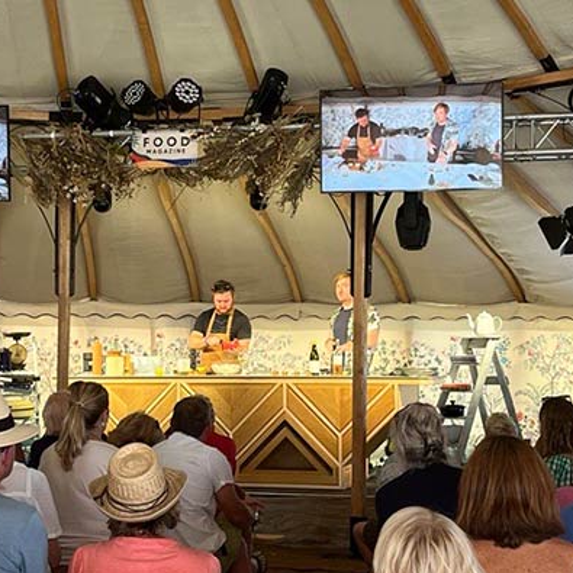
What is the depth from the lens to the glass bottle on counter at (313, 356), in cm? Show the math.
Edges: (313, 343), (314, 374)
True size across the view ≈ 25.4 cm
Apparent size = √((314 − 313)² + (374 − 343)²) = 31 px
Focal length ≈ 1250 px
Depth = focal length × true size / apparent size = 1250 × 25.4 / 31 = 1024.2 cm
